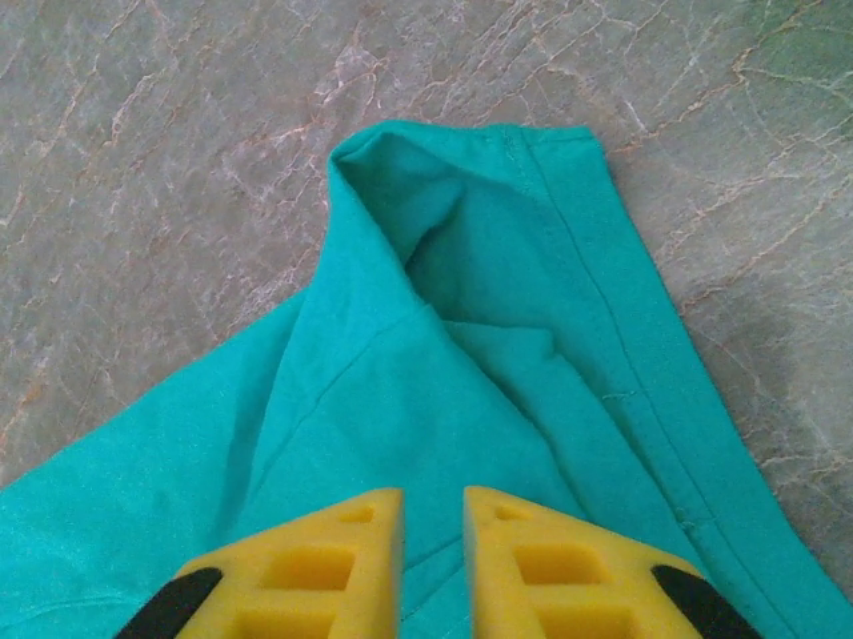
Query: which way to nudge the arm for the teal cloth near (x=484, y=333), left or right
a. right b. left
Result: a
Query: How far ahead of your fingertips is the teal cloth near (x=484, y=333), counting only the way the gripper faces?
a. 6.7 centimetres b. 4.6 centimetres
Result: a
